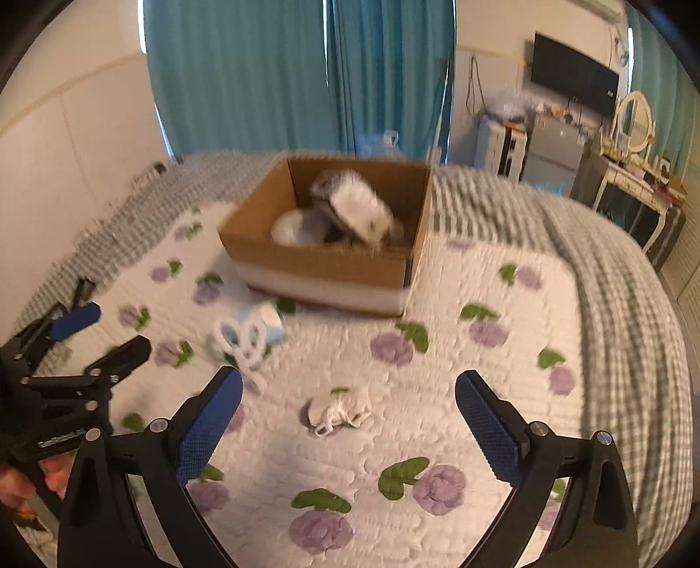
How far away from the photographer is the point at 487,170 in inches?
56.13

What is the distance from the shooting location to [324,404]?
23.3cm

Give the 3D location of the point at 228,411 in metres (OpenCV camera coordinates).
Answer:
(-0.047, 0.046, 0.090)

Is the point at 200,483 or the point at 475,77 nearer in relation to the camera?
the point at 200,483

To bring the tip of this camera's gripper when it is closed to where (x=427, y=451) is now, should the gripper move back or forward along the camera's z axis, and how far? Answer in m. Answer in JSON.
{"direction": "forward", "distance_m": 0.068}

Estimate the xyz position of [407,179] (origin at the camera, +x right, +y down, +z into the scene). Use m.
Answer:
(0.081, -0.159, 0.347)

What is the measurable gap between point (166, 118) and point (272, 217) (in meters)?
0.82

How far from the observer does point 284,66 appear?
1.11 meters

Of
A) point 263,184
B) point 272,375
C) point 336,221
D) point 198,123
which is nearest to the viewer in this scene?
point 272,375

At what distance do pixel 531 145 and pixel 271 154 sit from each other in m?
1.52

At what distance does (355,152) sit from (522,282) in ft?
6.99

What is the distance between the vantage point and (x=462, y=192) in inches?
17.23

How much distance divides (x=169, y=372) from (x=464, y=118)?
2171 mm

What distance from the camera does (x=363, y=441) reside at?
21.6 cm

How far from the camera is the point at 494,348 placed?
0.27 m

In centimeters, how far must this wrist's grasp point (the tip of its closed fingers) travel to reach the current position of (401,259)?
12.6

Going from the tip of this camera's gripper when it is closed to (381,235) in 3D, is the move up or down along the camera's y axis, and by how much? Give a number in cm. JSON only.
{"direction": "up", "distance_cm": 10.6}

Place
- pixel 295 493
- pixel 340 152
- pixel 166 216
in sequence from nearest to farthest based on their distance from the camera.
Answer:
pixel 295 493, pixel 166 216, pixel 340 152

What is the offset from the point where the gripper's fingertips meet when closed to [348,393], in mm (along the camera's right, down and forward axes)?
(-3, 56, 109)

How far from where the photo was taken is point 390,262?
0.767 feet

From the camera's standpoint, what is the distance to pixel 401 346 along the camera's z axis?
0.942 feet

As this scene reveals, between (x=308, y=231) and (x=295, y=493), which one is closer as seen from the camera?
(x=295, y=493)

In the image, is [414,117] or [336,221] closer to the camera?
[336,221]

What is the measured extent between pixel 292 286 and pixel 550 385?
323 mm

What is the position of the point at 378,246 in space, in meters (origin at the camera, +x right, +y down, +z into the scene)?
(0.035, -0.057, 0.323)

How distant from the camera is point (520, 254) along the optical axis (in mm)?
351

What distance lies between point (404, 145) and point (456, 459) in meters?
2.22
